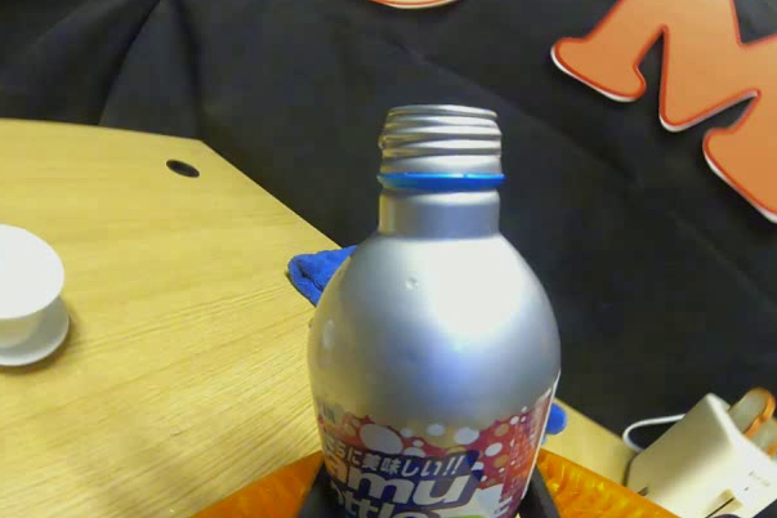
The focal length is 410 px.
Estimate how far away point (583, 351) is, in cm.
48.9
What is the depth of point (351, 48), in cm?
49.9
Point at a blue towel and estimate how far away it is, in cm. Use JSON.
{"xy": [311, 268], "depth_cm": 45.8}
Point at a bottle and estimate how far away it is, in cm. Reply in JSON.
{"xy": [432, 329], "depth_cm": 7.8}
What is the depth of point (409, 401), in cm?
7.7
